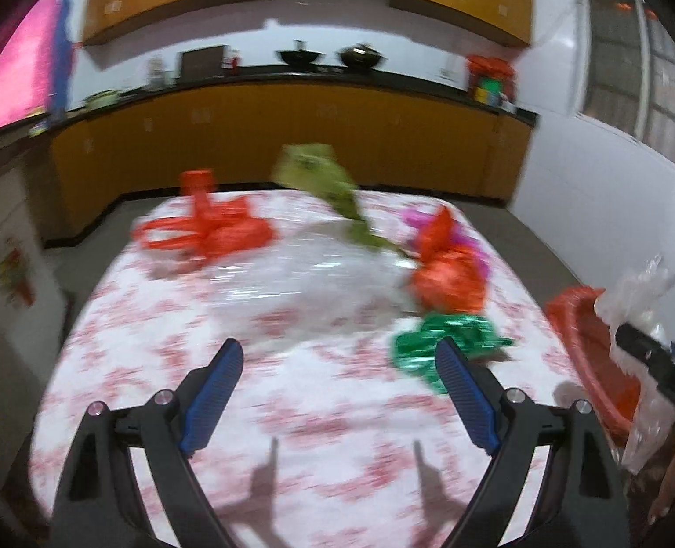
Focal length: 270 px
A string stretched from the red bag located at (210, 231) to the floral tablecloth located at (298, 415) would measure 20.1 cm.
Measured from the camera, the closer of the floral tablecloth located at (298, 415) and the green bag located at (419, 347) is the floral tablecloth.
Seen from the camera, the red bag located at (210, 231) lies at a depth of 26.0 cm.
Of the orange bag located at (448, 275) and the spot at pixel (495, 468), the shallower in depth is the spot at pixel (495, 468).
The spot at pixel (175, 106) has a depth from the camera of 117.4 cm.
Measured from the camera, the olive bag located at (329, 178) is 23.9 cm away.
When the spot at pixel (180, 194) and the spot at pixel (551, 281) are compared by distance to the camera, the closer is the spot at pixel (551, 281).
